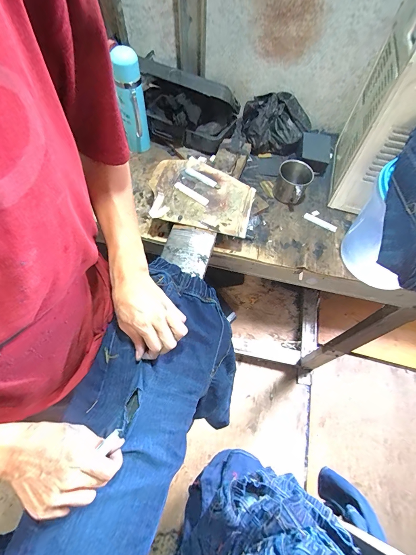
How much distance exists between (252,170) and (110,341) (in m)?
0.569

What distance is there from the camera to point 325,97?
2.693 feet

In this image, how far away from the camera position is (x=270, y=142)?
775 mm

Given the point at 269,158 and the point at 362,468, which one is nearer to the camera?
the point at 269,158

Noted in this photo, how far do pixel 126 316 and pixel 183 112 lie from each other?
56.3 centimetres

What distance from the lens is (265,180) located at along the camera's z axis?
2.443 feet

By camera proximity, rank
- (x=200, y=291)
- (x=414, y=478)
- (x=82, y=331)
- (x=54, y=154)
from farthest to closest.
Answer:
1. (x=414, y=478)
2. (x=200, y=291)
3. (x=82, y=331)
4. (x=54, y=154)

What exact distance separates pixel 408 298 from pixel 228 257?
429mm

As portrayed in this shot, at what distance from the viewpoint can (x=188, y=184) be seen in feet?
2.100

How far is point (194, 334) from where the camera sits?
47.1 cm

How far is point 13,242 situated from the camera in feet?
0.767

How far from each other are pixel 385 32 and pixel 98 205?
67.5cm

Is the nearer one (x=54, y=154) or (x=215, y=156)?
(x=54, y=154)

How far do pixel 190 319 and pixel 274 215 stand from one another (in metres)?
0.376

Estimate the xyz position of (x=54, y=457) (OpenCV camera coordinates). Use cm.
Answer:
(-18.1, 21.3, 32.5)

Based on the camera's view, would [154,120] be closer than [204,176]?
No

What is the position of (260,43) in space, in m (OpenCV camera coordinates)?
(0.149, -0.662, 0.781)

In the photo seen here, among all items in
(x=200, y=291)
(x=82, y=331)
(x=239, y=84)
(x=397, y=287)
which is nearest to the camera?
(x=82, y=331)

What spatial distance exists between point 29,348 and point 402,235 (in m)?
0.542

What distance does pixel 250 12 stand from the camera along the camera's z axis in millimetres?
724

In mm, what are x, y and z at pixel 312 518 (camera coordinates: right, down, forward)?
(242, 557, 638)

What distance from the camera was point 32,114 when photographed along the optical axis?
0.215 metres

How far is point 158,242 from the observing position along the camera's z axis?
0.656 metres
